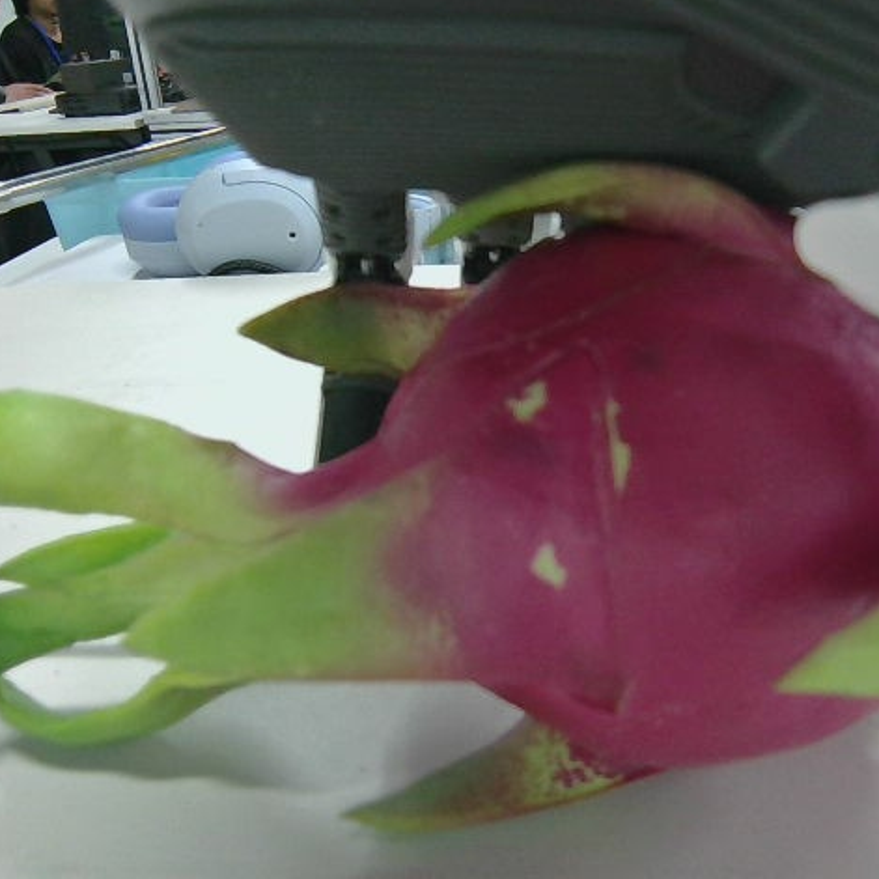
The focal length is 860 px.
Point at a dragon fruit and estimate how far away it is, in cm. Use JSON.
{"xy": [667, 501], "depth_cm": 9.9}
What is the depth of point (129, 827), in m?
0.165
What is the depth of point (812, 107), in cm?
7.1
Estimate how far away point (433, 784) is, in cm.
16.5
